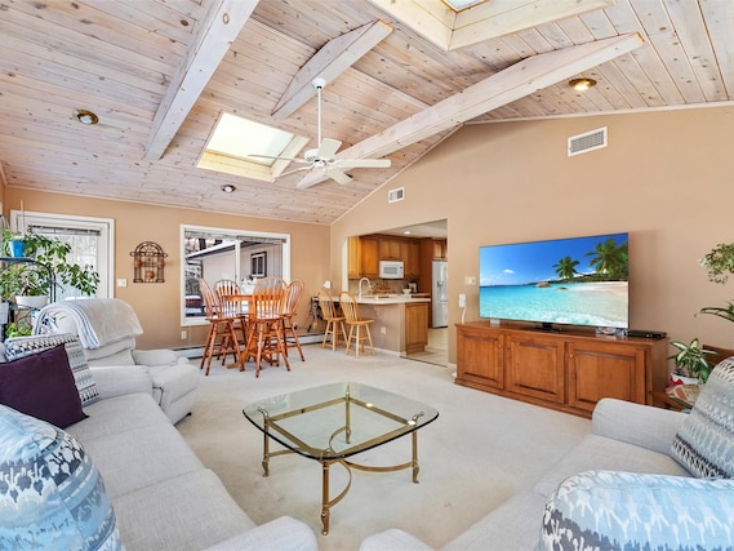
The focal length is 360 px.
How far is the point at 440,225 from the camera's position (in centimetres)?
586

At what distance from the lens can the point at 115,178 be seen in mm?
4306

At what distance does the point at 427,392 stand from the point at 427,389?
130 mm

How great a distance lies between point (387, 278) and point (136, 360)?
16.2 feet

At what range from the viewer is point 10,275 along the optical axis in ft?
8.35

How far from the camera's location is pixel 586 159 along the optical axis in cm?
359

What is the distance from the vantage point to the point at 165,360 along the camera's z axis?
125 inches

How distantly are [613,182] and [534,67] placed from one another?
1.38 metres

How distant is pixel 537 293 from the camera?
3.63m

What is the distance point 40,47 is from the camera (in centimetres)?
252

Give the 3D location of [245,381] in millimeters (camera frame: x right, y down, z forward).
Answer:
(-1398, 1215, 4074)

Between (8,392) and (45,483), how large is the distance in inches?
58.6

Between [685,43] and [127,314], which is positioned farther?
[127,314]

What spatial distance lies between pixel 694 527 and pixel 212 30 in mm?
2904

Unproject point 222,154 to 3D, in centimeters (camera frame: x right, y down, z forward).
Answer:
(-189, -158, 462)

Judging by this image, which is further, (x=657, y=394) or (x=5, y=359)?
(x=657, y=394)

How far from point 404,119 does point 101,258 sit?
4.33 metres

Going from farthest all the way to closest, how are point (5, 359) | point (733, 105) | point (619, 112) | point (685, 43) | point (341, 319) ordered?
point (341, 319) > point (619, 112) > point (733, 105) > point (685, 43) > point (5, 359)

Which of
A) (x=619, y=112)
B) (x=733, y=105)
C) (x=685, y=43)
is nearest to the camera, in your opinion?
(x=685, y=43)

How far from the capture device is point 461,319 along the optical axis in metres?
4.58

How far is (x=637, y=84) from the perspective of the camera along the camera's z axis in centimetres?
286

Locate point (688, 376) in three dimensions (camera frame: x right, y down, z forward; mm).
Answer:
(2360, 741, 2731)

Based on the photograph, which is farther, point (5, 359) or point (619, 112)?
point (619, 112)
